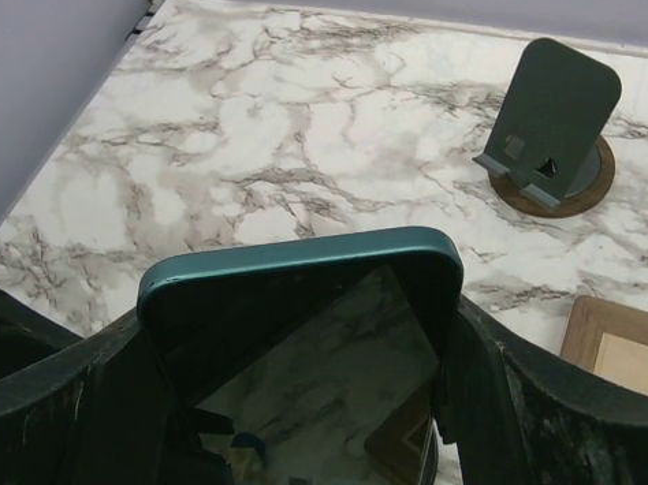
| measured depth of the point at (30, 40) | 55 centimetres. |
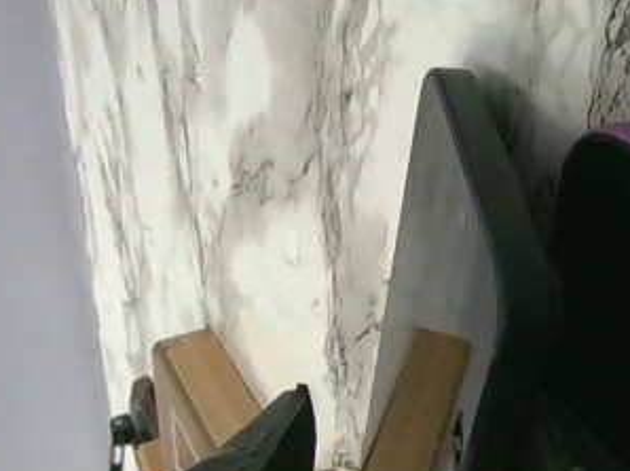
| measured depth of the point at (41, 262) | 62 centimetres. |
